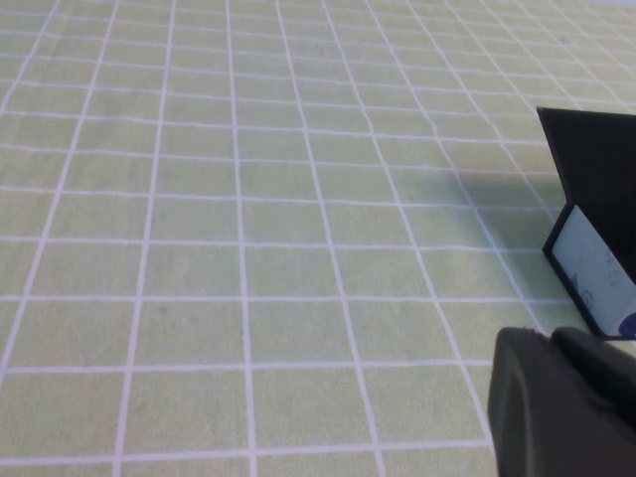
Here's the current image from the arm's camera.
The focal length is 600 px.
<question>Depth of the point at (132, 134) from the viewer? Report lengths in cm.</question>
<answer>It's roughly 38.1 cm from the lens.</answer>
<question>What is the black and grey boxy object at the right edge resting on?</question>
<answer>A pale surface with grid lines</answer>
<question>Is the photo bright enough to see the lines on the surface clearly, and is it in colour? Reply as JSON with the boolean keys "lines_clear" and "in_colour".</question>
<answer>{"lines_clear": true, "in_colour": true}</answer>
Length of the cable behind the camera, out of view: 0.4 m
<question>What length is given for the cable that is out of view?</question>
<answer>0.4 m</answer>
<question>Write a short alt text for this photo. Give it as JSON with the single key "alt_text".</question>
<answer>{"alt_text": "A pale surface marked with a grid of light lines, with a black and grey boxy object partly in view at the right edge and a dark gripper part in the lower right corner."}</answer>
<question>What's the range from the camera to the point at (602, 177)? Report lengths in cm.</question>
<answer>32.8 cm or so.</answer>
